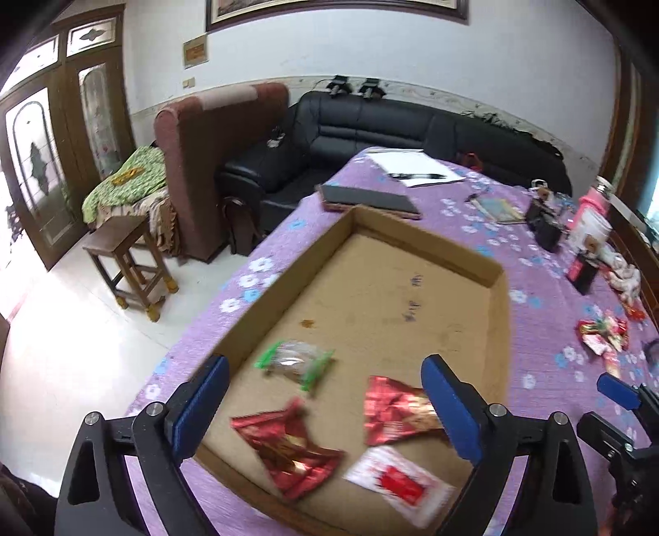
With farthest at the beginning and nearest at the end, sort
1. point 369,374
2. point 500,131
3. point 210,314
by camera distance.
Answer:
point 500,131, point 210,314, point 369,374

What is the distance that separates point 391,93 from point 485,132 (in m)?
0.631

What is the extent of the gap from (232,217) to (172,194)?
0.363 meters

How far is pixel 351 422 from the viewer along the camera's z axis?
16.3 centimetres

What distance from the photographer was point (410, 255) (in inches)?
11.76

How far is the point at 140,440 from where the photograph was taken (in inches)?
1.88

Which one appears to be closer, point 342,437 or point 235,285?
point 342,437

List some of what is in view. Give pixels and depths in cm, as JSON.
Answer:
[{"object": "cardboard tray", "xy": [500, 313], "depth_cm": 21.5}]

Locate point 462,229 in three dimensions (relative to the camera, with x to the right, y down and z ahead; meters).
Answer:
(0.221, -0.089, 0.358)

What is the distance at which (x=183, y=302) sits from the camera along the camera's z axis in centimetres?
119.4

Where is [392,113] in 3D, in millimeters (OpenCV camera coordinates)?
(372, -952, 1146)

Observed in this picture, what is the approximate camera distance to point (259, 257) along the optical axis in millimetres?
279

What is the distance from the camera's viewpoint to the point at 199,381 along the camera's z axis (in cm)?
8.3

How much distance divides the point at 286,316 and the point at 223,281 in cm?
120.9

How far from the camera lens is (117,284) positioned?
1.138 meters

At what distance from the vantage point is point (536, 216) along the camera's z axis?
36.6 cm

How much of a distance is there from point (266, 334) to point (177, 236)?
4.384 feet

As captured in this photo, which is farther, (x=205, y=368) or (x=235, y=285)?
(x=235, y=285)
